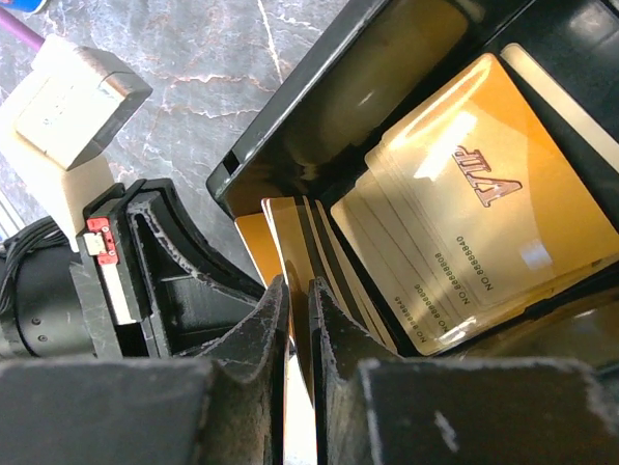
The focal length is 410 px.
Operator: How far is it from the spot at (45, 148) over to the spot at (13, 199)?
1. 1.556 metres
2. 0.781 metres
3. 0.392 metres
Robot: 3. 0.392 metres
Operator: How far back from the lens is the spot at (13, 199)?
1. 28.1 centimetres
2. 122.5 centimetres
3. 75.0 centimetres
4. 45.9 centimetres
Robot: 4. 45.9 centimetres
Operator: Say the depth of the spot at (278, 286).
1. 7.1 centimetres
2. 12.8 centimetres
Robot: 2. 12.8 centimetres
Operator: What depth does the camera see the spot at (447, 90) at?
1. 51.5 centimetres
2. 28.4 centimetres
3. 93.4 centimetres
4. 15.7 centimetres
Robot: 4. 15.7 centimetres
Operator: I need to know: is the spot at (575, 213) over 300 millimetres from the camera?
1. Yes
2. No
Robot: 2. No
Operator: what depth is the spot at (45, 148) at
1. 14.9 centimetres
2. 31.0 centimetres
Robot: 1. 14.9 centimetres
